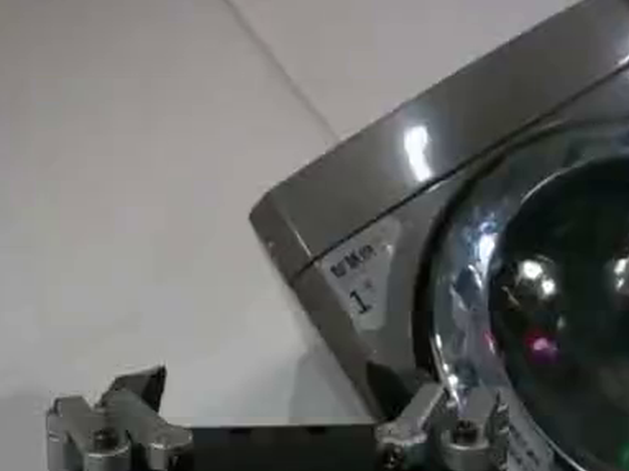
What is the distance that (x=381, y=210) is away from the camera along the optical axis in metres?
0.773

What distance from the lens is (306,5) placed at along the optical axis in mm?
2035

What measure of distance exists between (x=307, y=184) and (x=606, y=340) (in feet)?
1.414

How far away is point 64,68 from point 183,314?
47.43 inches

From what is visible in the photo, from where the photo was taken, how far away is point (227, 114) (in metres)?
1.867

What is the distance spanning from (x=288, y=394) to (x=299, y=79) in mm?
1061

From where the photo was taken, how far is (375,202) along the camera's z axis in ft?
2.556

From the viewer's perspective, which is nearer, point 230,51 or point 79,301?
point 79,301

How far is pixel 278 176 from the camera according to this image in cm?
172.6

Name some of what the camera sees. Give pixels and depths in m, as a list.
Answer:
- door [608, 340]: 0.704 m

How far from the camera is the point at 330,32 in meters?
1.961

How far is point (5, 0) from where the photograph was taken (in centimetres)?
231.5

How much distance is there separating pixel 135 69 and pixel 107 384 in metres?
1.190

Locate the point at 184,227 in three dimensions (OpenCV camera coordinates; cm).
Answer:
(-41.6, -2.6, 169.7)

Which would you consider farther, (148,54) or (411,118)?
(148,54)

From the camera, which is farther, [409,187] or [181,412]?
[181,412]

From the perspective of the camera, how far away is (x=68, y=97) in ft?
6.592

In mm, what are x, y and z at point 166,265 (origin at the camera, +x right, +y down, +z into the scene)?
(-462, 92, 1646)
